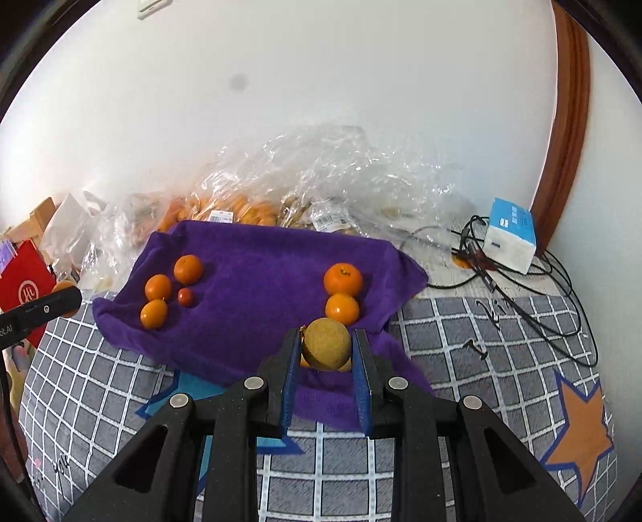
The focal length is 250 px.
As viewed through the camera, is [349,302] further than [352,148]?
No

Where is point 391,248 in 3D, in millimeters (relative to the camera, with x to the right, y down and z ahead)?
(80, -30, 293)

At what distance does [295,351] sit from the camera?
10.0 cm

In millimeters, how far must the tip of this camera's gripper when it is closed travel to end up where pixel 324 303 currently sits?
143

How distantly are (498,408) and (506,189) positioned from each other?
0.431 meters

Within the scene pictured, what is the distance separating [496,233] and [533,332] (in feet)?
0.511

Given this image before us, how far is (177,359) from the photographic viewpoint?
19.3 centimetres

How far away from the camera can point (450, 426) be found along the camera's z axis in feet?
0.201

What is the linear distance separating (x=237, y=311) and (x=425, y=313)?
0.213m

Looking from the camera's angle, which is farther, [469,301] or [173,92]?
[173,92]

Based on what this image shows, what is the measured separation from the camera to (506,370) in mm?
197

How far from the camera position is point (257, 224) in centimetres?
36.1

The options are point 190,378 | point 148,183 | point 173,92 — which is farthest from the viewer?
point 148,183

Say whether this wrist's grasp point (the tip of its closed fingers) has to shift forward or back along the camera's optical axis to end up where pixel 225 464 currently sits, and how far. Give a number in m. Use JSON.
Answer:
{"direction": "back", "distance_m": 0.087}

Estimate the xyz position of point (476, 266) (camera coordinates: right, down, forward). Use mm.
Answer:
(223, -11, 317)

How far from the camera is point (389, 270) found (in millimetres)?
271

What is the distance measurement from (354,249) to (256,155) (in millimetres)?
231

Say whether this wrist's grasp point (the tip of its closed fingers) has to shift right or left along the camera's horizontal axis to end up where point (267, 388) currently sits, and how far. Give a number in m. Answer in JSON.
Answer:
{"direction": "left", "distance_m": 0.021}

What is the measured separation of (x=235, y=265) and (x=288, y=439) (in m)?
0.231

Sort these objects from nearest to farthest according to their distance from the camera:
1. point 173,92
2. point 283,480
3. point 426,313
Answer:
point 283,480 < point 426,313 < point 173,92

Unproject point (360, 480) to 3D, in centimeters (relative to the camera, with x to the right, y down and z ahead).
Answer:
(2.7, 16.4, 14.3)

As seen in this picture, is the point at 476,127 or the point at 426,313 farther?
the point at 476,127

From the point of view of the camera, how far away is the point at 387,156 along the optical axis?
1.067 ft

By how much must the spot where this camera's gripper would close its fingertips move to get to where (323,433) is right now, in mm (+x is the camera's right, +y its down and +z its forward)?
(-3, 97, 47)

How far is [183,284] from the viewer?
29.0 cm

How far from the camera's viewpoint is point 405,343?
237 millimetres

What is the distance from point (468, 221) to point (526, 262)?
157 mm
